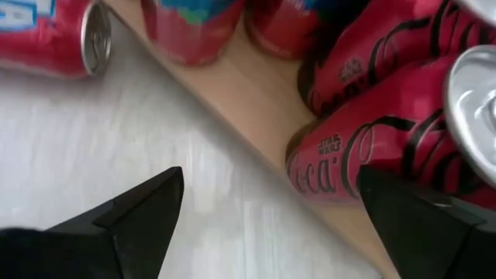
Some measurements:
The sideways and vertical offset from the gripper's axis to the red cola can near (287, 23) is 0.017 m right and 0.070 m up.
The soda can near (470, 84) lies roughly 0.081 m from the fingertips.
Looking down the gripper's axis, the fingertips are behind the red cola can near (287, 23) by 0.090 m.
